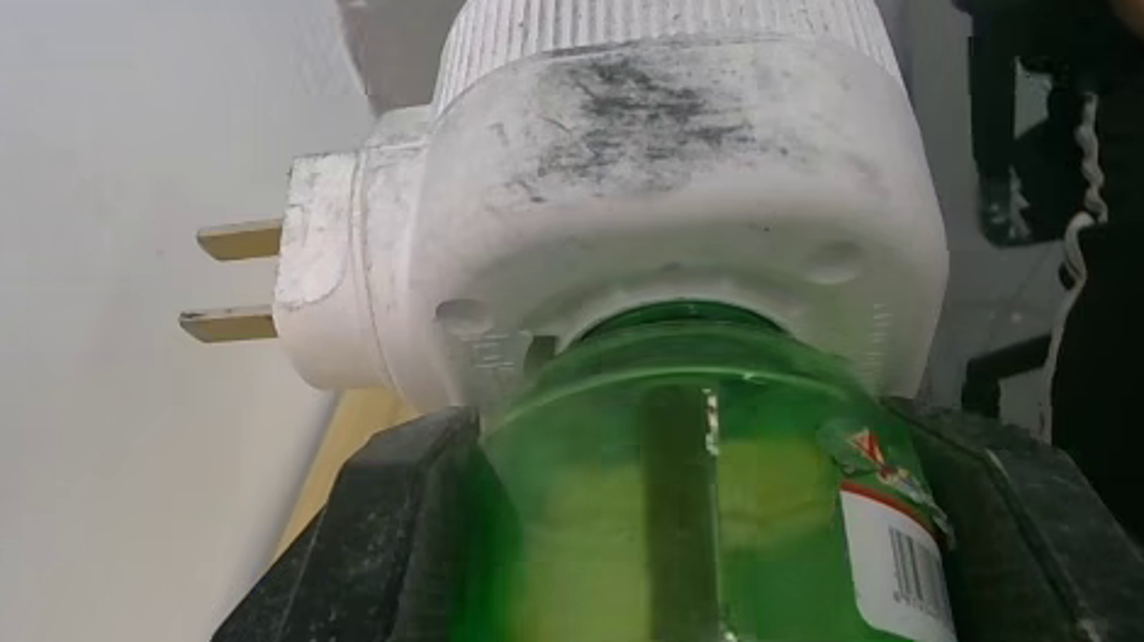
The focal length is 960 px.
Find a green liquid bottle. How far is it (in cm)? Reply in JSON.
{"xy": [707, 621], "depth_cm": 6.4}
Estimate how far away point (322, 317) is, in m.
0.105
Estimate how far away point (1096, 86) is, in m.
0.904
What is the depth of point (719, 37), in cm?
8.9
